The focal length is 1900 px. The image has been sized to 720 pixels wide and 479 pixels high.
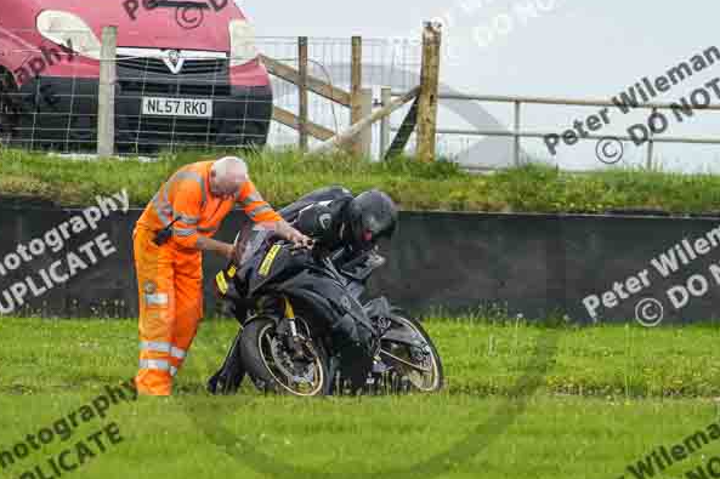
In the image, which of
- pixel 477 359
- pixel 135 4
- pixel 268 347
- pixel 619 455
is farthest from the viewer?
pixel 135 4

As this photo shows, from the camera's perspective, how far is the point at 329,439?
9991 millimetres

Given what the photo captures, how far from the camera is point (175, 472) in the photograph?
897cm

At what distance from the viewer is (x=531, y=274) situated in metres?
17.5

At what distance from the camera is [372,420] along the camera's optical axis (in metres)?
10.6

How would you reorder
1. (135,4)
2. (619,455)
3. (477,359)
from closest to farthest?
(619,455), (477,359), (135,4)

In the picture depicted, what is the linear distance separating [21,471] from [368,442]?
6.25ft

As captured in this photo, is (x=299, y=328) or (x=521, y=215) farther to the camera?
(x=521, y=215)

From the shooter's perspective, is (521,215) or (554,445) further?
(521,215)

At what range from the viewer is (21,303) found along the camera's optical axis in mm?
16559

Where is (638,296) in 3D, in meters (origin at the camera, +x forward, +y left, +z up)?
(17.79, -2.60, -0.53)

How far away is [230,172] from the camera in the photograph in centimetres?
1264

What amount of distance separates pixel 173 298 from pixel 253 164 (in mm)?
6767

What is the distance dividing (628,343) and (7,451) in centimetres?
807

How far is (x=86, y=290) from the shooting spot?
16657 mm

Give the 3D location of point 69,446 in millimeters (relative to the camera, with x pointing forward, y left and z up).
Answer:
(9532, 1458, -1043)

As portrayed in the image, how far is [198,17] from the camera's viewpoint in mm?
19520

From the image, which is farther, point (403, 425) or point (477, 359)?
point (477, 359)

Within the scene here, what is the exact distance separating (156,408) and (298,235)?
1685mm

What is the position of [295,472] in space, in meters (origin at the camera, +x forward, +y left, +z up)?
(9.11, 0.31, -1.12)

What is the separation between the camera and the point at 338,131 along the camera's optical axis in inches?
857

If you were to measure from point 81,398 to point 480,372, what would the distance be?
384 centimetres

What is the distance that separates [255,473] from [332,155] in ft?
38.5
